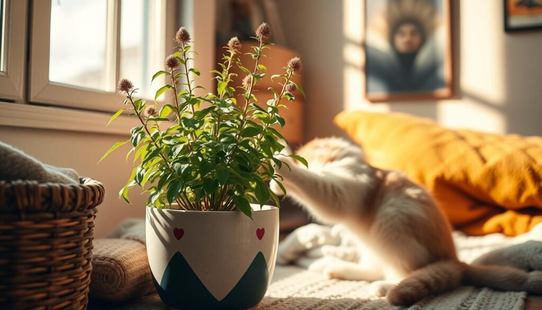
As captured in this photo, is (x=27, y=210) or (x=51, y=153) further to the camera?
(x=51, y=153)

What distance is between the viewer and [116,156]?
4.26 feet

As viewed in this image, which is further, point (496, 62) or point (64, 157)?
point (496, 62)

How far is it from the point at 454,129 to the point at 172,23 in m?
1.11

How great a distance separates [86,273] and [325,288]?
58 centimetres

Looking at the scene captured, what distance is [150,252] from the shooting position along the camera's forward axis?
0.80m

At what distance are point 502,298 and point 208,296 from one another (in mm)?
639

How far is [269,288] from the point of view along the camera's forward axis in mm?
1061

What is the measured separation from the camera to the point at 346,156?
4.17ft

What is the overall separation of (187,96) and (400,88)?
4.64 feet

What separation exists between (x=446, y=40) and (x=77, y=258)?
174cm

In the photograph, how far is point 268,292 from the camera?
1023 mm

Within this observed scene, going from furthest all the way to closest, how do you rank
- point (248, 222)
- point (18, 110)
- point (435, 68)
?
point (435, 68) > point (18, 110) > point (248, 222)

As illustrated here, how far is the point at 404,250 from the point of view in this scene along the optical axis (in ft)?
3.49

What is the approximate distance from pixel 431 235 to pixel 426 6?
1238 millimetres

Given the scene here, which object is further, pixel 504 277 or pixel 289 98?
pixel 504 277

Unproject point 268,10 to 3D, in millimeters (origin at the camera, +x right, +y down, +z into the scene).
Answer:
(-11, -670, 2061)

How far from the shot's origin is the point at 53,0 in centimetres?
118

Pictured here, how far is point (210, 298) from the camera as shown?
75 centimetres

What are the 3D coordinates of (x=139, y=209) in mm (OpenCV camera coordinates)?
(-420, 172, 1415)

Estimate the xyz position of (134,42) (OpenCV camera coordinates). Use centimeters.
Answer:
(-47, -39, 153)

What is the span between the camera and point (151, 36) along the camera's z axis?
158 centimetres

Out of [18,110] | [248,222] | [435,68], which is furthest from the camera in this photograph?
[435,68]
